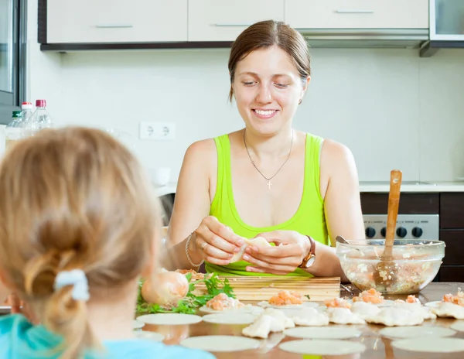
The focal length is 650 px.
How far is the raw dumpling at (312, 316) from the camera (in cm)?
107.8
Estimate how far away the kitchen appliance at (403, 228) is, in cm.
299.6
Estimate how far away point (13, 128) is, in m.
2.475
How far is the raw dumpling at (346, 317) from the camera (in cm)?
108.1
